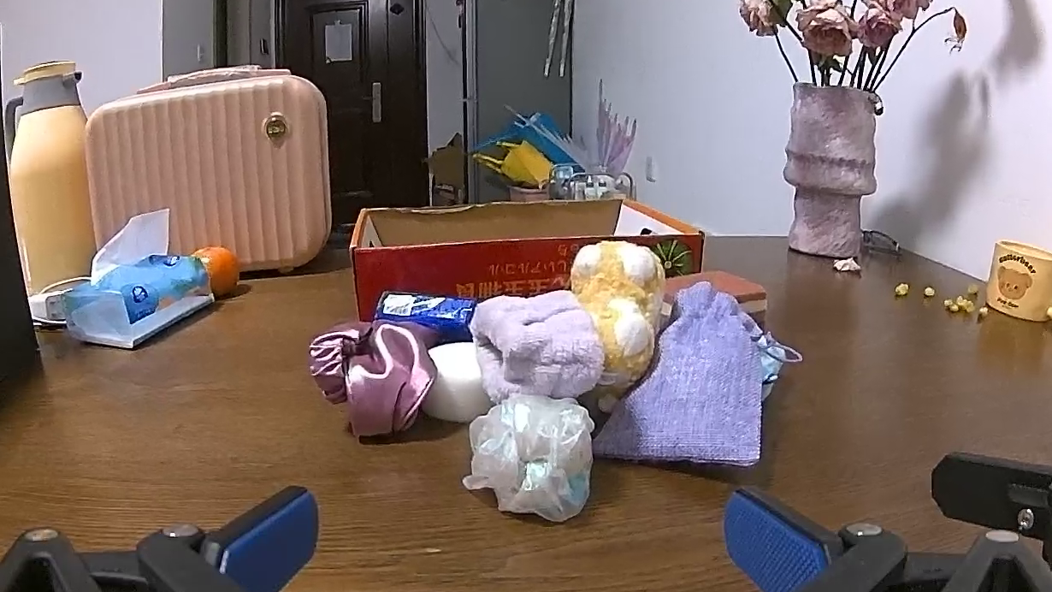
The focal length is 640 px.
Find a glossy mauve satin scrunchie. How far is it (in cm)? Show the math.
Location: (377, 368)
Edges: (348, 324), (408, 425)
Apparent span = sqrt((408 - 348)^2 + (425 - 324)^2) = 117 px
Real span: about 7.1 cm
Depth = focal length * real span / apparent span = 640 * 7.1 / 117 = 38.8 cm
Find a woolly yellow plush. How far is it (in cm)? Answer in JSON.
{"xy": [614, 279], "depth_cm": 38.7}
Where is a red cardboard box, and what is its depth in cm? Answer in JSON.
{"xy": [476, 252], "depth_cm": 55.2}
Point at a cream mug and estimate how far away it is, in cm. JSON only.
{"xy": [1028, 275], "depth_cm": 56.1}
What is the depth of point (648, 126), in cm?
213.1
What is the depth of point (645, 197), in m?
2.244
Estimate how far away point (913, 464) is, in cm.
32.9
